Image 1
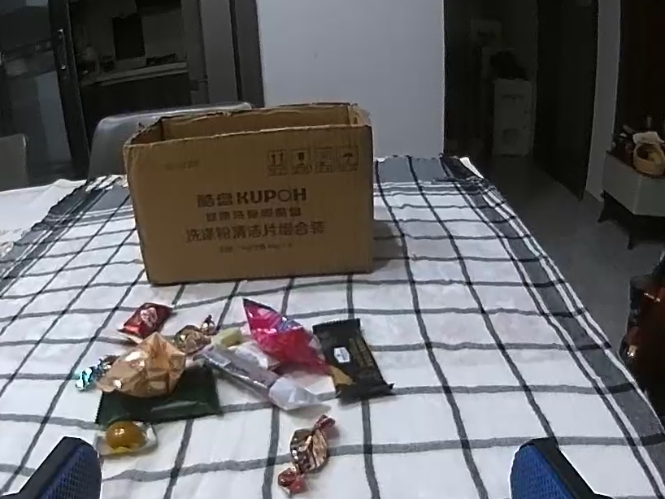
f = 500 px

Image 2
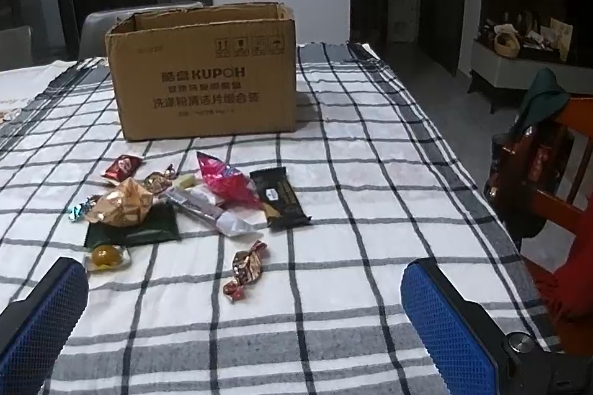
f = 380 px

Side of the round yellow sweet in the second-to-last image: left.
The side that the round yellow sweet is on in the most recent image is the left.
